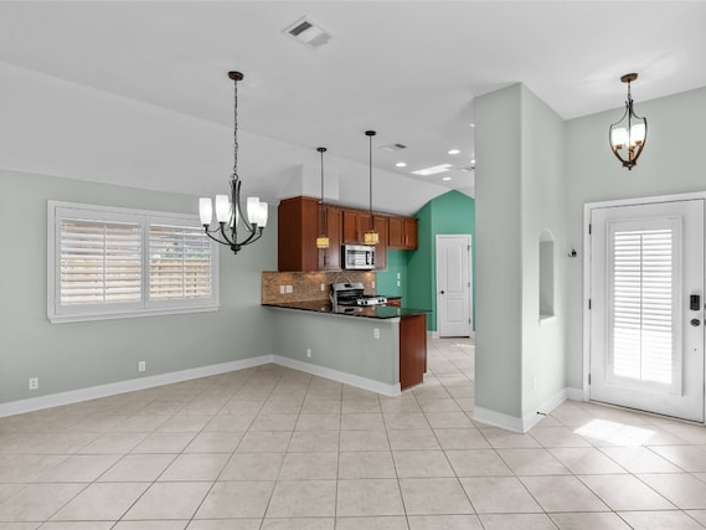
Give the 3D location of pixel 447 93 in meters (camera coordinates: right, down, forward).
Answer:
(0.90, -1.62, 3.72)

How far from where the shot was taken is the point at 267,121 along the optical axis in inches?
173

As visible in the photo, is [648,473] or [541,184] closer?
[648,473]

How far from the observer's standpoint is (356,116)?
4.25 meters

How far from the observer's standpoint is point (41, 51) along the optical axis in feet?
9.90

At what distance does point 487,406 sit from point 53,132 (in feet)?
16.4

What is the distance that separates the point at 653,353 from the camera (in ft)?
12.7

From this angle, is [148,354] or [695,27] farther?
[148,354]

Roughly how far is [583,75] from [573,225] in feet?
5.43

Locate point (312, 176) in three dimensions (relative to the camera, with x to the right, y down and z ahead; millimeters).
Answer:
(-609, -1324, 5956)

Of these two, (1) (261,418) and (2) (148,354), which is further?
(2) (148,354)

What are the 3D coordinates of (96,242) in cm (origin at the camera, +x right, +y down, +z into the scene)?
(-300, -26, 470)

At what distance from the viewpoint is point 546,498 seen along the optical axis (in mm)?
2564

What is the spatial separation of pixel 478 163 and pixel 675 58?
1.67 meters

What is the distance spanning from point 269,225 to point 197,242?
1.18 meters

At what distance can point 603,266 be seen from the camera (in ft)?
13.7

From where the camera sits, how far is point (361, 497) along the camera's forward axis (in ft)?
8.62

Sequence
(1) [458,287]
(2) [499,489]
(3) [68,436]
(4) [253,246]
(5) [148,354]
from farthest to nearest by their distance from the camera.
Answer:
(1) [458,287], (4) [253,246], (5) [148,354], (3) [68,436], (2) [499,489]

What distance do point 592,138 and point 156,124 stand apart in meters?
4.67

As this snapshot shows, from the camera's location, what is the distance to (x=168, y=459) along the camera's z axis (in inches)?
126

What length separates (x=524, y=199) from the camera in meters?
3.57

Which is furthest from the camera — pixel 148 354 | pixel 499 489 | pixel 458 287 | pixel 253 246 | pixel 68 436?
pixel 458 287

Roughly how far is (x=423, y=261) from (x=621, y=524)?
21.3ft
